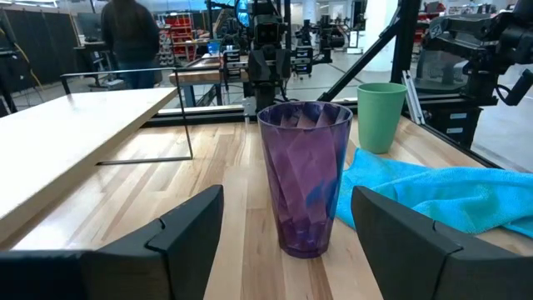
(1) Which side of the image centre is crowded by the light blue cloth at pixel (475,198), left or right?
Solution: right
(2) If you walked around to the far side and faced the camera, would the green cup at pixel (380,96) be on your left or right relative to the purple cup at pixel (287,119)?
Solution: left
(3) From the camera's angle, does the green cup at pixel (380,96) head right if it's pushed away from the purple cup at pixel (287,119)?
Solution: yes
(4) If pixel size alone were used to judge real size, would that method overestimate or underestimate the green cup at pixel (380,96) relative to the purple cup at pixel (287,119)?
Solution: underestimate
